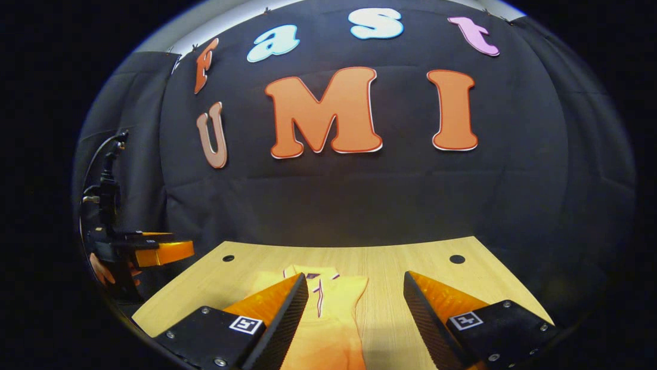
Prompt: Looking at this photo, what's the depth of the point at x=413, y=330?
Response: 9.6 in

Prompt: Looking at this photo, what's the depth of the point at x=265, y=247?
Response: 29.2 in

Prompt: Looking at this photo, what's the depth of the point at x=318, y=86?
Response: 20.8 in

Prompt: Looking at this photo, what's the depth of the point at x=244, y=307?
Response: 3.3 in

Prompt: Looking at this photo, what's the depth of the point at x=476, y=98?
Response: 16.5 in

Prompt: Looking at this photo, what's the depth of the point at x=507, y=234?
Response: 20.4 in

